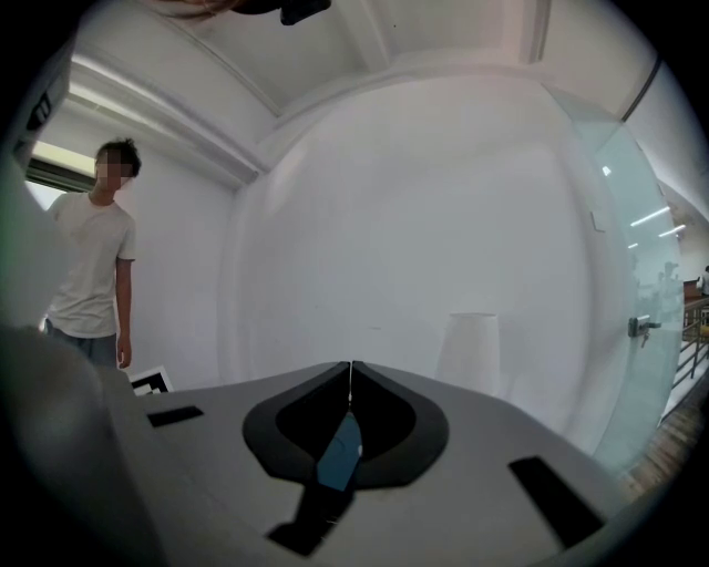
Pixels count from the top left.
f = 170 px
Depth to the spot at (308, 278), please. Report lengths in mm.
754 mm.

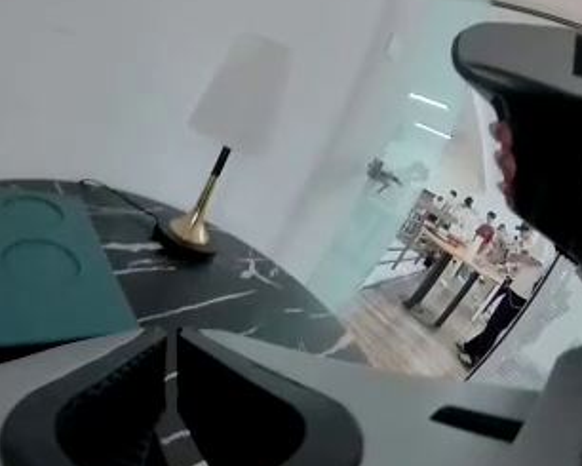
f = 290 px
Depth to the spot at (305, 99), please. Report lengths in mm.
812 mm.

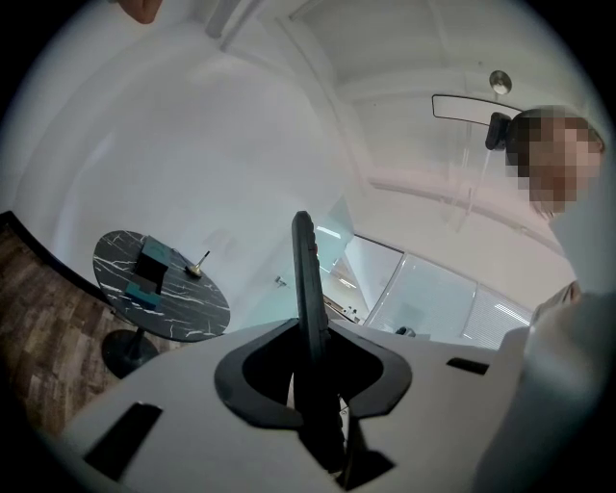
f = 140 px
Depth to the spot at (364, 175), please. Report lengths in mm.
2294 mm.

